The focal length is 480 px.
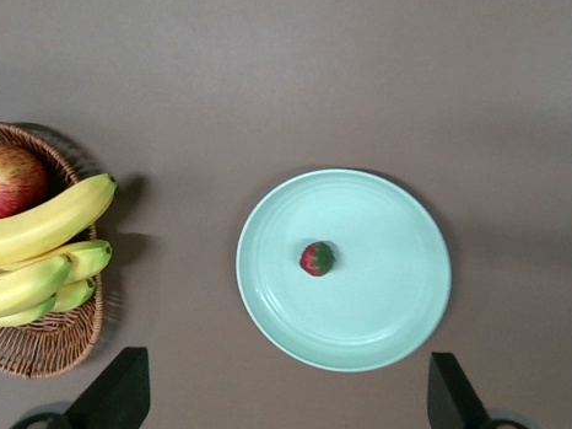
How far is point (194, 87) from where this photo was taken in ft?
1.486

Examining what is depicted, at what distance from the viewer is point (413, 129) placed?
415 millimetres

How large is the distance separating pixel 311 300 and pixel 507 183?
0.706ft

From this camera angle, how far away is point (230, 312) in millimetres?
507

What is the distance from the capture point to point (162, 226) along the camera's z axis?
0.499 metres

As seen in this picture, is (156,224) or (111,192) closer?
(111,192)

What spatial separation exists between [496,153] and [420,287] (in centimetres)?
14.0

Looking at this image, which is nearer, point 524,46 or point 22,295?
point 524,46

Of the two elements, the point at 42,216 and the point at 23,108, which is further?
the point at 23,108

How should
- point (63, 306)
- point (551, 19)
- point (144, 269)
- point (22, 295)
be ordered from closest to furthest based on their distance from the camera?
point (551, 19), point (22, 295), point (63, 306), point (144, 269)

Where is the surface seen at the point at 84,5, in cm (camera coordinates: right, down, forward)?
(-19.2, -19.9, 45.7)

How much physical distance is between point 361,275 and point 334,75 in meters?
0.189

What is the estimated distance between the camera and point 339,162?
0.438m

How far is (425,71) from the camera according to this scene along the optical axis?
40.0 cm

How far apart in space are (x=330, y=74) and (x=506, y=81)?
0.151 metres

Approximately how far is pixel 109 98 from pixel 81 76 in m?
0.036

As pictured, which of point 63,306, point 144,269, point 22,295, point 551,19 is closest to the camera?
point 551,19

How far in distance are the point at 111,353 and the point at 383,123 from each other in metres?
0.397

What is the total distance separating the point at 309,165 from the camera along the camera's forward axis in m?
0.446

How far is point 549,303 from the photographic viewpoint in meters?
0.423

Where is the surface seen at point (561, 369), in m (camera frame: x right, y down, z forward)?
(0.261, 0.147, 0.436)

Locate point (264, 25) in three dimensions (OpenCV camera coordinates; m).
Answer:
(-0.019, -0.170, 0.422)

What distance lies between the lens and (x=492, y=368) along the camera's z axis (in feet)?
1.483
